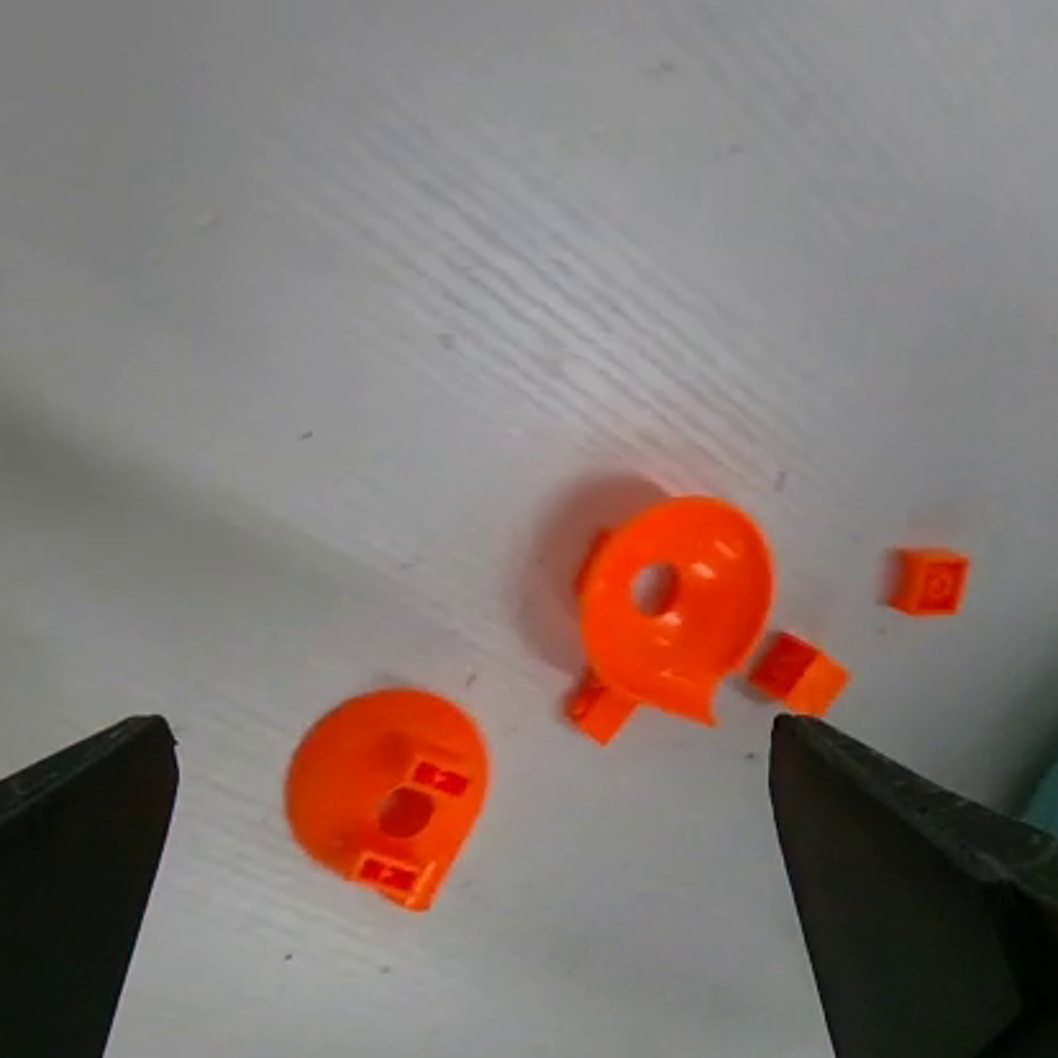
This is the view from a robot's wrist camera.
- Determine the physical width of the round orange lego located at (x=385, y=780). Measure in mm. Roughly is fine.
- 43mm
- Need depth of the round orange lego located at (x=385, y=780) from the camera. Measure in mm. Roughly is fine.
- 214mm
